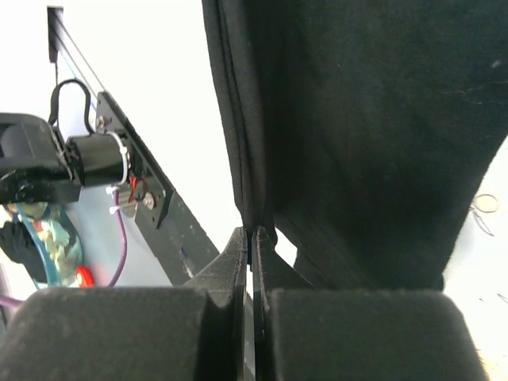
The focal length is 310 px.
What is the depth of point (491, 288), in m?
0.134
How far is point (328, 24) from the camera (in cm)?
14.8
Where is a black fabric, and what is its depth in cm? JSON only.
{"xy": [18, 246], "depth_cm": 66.9}
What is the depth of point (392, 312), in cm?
3.3
